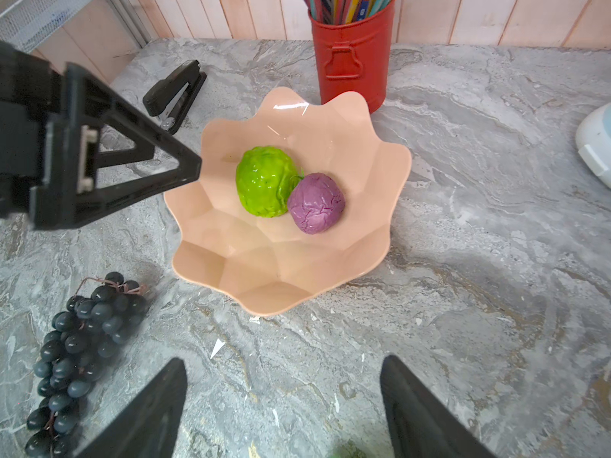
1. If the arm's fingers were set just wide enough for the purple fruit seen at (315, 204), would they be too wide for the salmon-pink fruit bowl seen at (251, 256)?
no
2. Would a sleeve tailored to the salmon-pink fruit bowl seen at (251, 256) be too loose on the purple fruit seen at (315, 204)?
yes
